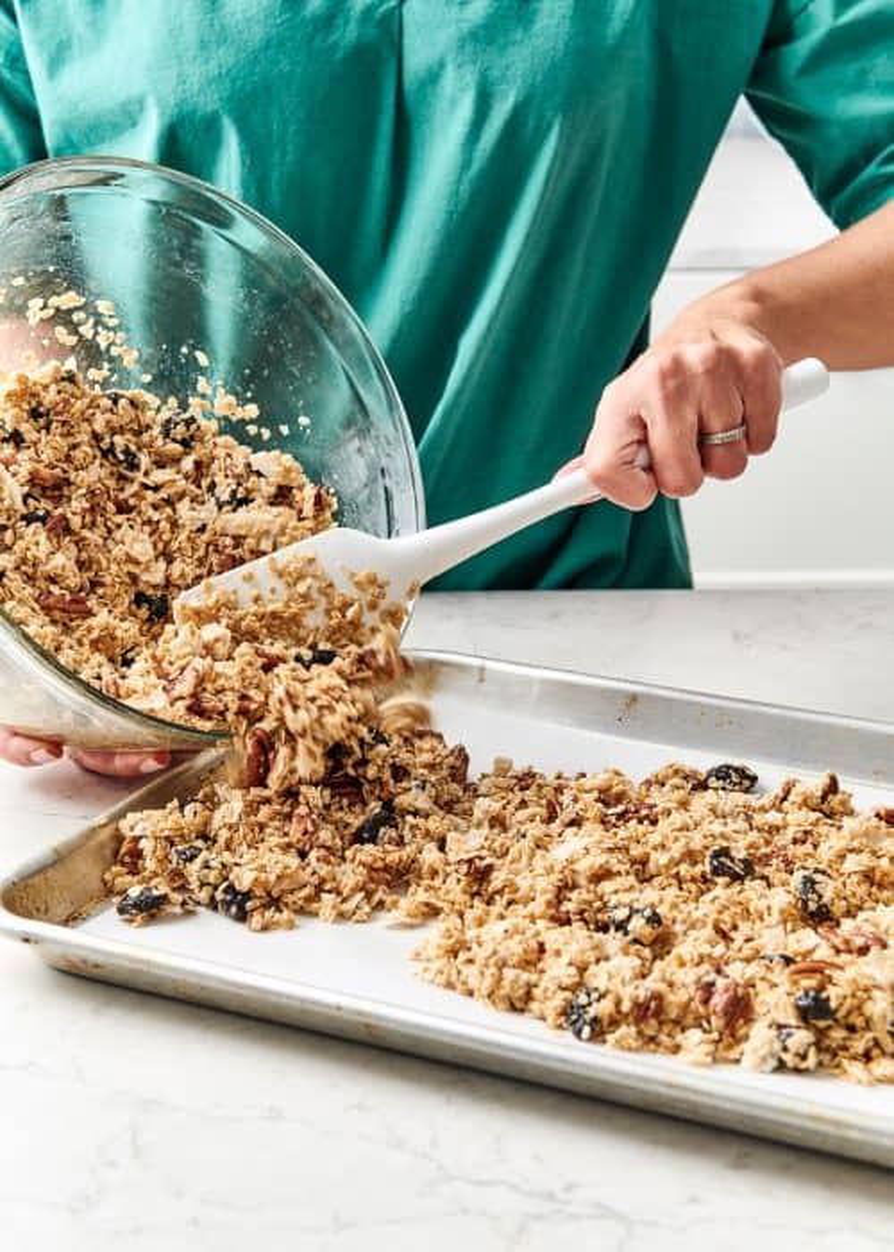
- Has the white silicone spatula at pixel (449, 535) got more than 62 centimeters of space between it and the camera? Write 1 for yes and 0 for no.
= 1
- the spatula handle at pixel (558, 494) or point (88, 1045) nearer to camera
= point (88, 1045)
- What depth does the camera see point (624, 426) at (cm)?
= 100.7
- Compute the depth of point (292, 1074) in camera coordinates. (Unit: cm)
= 84.1
- From where this photo was taken, how far away is point (866, 267) (cm)?
= 115.0
- Judging from the image, how far is the white silicone spatula at pixel (449, 535) from the spatula handle at pixel (558, 494) (cm)?
= 4.9
